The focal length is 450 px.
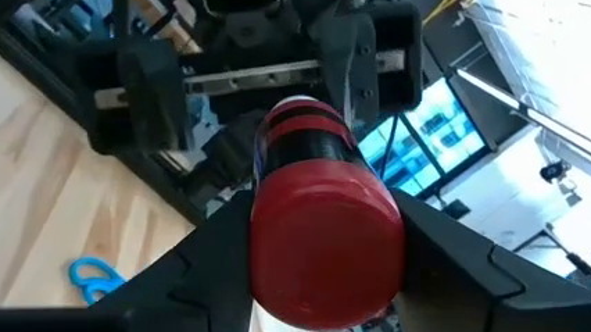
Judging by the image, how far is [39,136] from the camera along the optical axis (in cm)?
49.7

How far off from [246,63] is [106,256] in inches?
12.83

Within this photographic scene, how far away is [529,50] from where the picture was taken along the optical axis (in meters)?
4.188

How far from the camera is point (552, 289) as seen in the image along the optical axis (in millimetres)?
63

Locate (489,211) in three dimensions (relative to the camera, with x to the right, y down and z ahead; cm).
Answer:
(192.3, 44.8, 457.9)

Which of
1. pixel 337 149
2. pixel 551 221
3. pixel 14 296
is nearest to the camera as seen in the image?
pixel 337 149

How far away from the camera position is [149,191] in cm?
63.9

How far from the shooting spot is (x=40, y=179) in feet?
1.497

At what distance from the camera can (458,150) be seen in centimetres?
463.5

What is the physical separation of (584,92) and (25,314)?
4529 millimetres

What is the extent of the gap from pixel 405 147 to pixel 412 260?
4684 mm

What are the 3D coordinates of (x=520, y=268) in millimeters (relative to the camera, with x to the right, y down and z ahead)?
(33, 15, 69)

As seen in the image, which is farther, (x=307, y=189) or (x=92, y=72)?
(x=92, y=72)

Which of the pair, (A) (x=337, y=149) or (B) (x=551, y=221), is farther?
(B) (x=551, y=221)

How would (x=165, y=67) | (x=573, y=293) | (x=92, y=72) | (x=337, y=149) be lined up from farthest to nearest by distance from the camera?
1. (x=92, y=72)
2. (x=165, y=67)
3. (x=337, y=149)
4. (x=573, y=293)

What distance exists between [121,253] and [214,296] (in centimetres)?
47.5

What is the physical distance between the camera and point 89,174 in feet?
1.768

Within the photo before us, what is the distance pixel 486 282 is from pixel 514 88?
197.81 inches

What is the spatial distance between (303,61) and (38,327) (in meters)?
0.218

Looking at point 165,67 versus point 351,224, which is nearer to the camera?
point 351,224

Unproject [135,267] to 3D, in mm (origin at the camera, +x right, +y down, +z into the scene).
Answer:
(-177, 111, 503)

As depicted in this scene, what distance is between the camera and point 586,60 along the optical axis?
361.3 centimetres

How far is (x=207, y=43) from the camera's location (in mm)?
243
